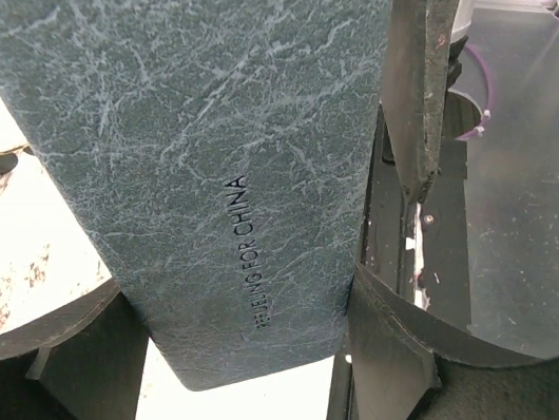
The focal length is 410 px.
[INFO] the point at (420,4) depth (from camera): 10.5 centimetres.
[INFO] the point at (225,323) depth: 12.7 centimetres.
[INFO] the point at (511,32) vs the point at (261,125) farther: The point at (511,32).
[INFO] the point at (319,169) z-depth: 8.9 centimetres.
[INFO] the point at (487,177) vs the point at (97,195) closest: The point at (97,195).
